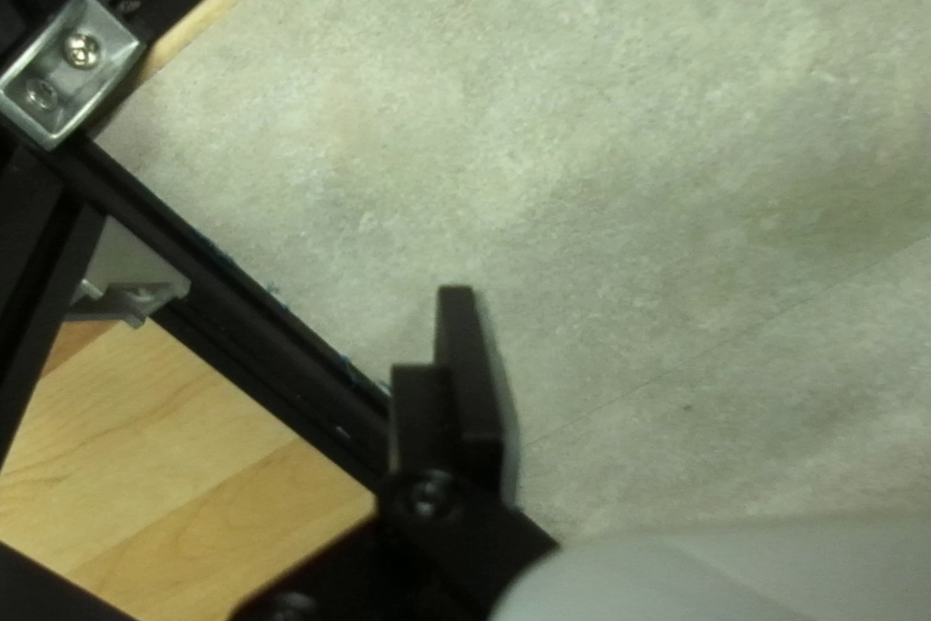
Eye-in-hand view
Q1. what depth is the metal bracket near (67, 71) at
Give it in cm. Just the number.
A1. 23.0

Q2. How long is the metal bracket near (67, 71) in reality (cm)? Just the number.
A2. 3.4

